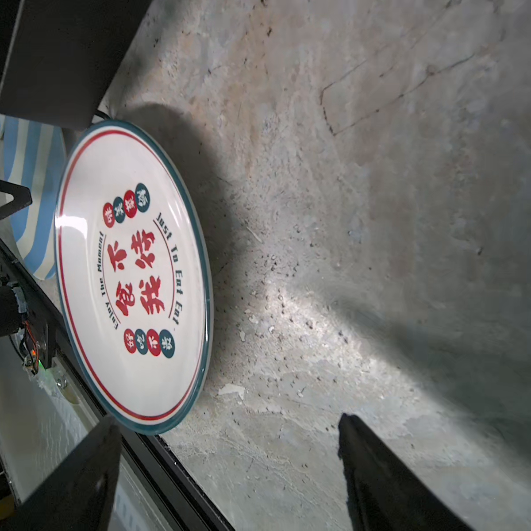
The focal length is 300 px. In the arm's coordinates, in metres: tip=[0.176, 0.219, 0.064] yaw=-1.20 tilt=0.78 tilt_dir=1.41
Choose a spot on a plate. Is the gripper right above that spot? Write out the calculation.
Plate: at (134, 281)
Where the gripper would land: (310, 367)
Gap right in the image ≈ -0.136 m
Gap up in the image ≈ 0.025 m
Image right, in the arm's axes = (cos(yaw), sin(yaw)) = (cos(-1.20), sin(-1.20)) = (0.362, -0.932)
Image up, in the arm's axes = (-sin(yaw), cos(yaw)) = (0.932, 0.362)
Move = gap right * image right + gap up * image up = -0.136 * (0.362, -0.932) + 0.025 * (0.932, 0.362) = (-0.026, 0.136) m
Goal = tip + move = (0.176, 0.219) + (-0.026, 0.136) = (0.150, 0.355) m
Length of the move = sqrt((-0.026)^2 + 0.136^2) = 0.138 m
Lined up (within 0.02 m)? 0.138 >= 0.02, so no
